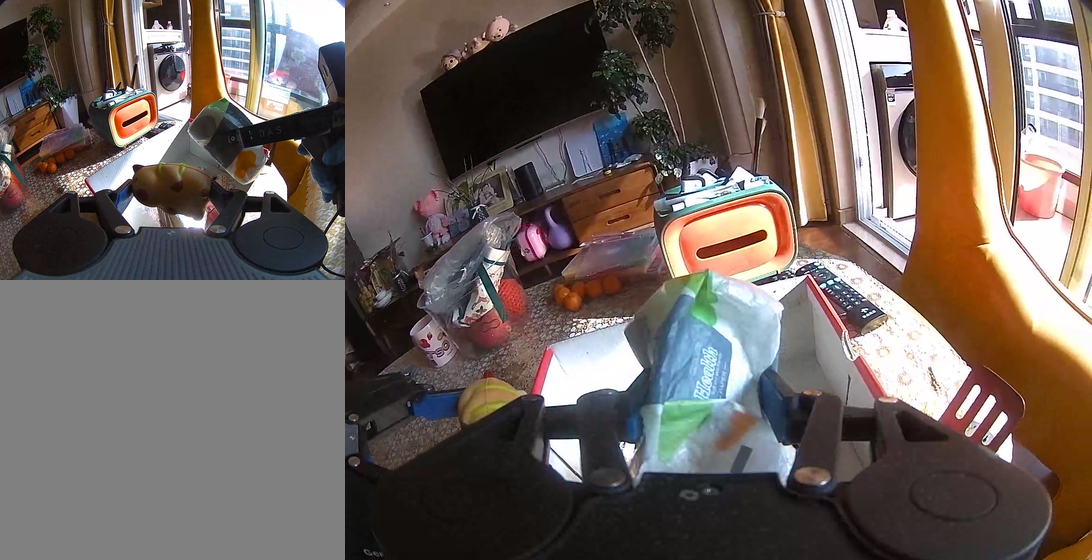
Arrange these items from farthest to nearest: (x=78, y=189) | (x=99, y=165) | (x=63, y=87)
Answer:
(x=63, y=87), (x=99, y=165), (x=78, y=189)

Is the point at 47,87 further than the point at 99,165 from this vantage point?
Yes

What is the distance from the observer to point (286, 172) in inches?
25.67

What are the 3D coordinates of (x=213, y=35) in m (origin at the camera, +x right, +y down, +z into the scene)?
(0.181, -0.456, 0.551)

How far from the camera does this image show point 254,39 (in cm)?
75.7

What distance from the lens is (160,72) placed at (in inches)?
69.40

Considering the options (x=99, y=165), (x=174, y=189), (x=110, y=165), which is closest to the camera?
(x=174, y=189)

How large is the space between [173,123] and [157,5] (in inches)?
87.94

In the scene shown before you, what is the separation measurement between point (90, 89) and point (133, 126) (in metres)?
1.36

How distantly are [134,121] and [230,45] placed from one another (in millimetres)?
2604

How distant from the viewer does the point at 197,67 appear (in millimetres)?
649

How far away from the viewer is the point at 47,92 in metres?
1.29

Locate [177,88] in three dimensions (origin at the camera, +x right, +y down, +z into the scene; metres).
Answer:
(0.095, -0.757, 2.127)

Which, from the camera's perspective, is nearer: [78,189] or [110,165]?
[110,165]

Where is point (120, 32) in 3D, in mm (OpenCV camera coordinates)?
(-501, -1099, 1269)

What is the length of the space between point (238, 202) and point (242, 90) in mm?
2722

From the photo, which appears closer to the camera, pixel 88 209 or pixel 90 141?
pixel 88 209

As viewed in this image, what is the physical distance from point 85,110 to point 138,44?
38.57 inches

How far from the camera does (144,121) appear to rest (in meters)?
0.52

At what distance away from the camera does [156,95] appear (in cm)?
185.9

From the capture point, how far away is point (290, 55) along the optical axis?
1316 mm

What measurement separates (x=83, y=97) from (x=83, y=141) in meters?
1.36

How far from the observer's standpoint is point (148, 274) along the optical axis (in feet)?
0.12
